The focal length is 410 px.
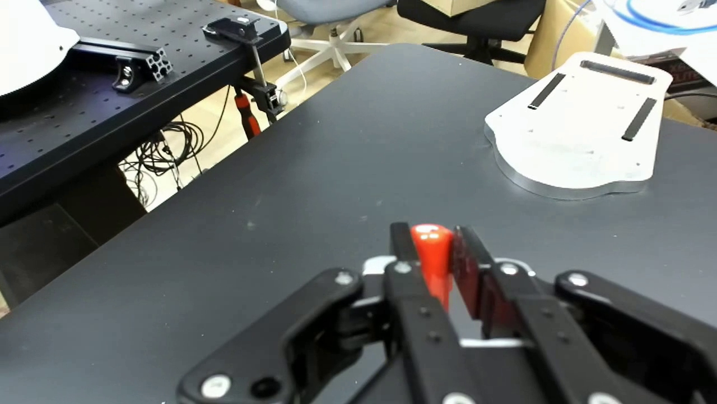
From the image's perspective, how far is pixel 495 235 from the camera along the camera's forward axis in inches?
16.51

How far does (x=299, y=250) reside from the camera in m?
0.427

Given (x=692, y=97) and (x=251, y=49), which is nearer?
(x=251, y=49)

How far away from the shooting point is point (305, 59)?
2.010m

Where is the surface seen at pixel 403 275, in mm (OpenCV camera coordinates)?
(13, 21, 124)

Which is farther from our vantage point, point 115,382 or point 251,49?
point 251,49

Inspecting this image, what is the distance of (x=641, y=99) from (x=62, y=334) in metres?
0.696

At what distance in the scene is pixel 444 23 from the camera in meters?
1.376

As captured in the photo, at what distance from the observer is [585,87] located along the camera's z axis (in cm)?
54.2

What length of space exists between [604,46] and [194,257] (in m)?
0.929

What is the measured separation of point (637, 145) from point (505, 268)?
0.437 meters

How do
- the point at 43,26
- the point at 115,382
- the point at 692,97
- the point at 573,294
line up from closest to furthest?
the point at 573,294, the point at 115,382, the point at 43,26, the point at 692,97

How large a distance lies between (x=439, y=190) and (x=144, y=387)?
1.123ft

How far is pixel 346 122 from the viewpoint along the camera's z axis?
1.854 feet

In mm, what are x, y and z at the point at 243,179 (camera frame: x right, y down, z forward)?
(-144, -30, 507)

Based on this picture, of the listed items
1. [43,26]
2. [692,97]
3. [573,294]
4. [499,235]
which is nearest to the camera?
[573,294]

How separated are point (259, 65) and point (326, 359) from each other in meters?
0.502

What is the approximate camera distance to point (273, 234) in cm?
44.4

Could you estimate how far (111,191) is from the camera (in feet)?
1.836

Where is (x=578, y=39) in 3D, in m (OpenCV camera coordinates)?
(0.549, -0.415, 1.039)

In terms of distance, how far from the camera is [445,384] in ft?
0.241

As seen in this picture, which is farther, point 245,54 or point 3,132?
point 245,54

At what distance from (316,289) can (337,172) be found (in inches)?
15.41
